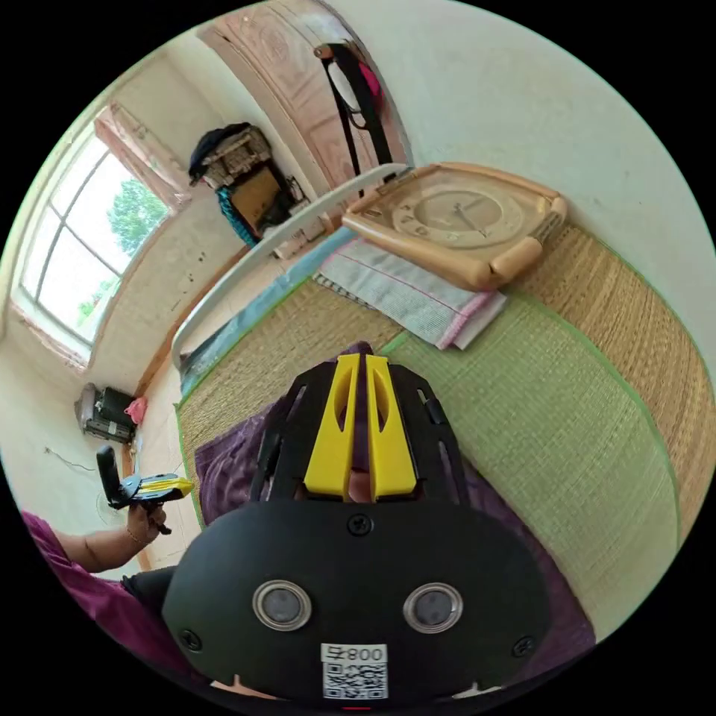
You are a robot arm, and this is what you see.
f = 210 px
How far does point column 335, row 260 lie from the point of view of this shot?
0.44m.

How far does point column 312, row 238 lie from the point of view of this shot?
1.70m.

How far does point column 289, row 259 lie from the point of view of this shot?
1.78m.

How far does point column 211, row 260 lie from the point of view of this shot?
1.92m.

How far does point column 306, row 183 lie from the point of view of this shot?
1.18m.

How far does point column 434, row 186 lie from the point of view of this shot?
0.36m.

